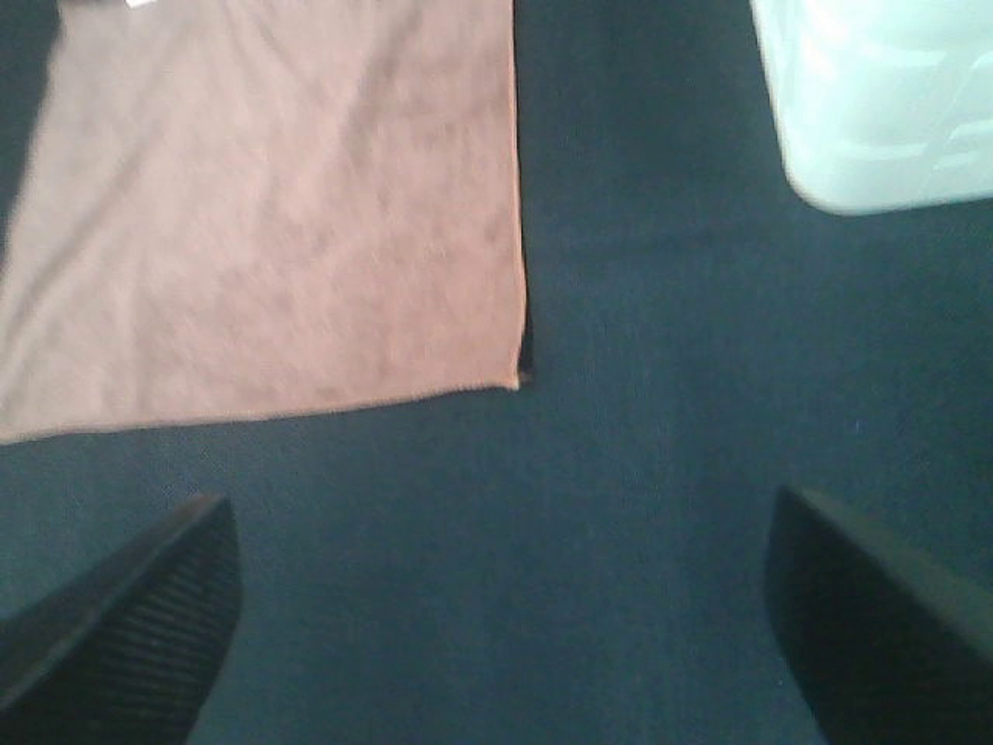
[INFO] lateral correction for the towel seen at <264, 225>: Left.
[INFO] the towel seen at <264, 225> forward offset from the jaw tips along the tool axis: 352 millimetres.
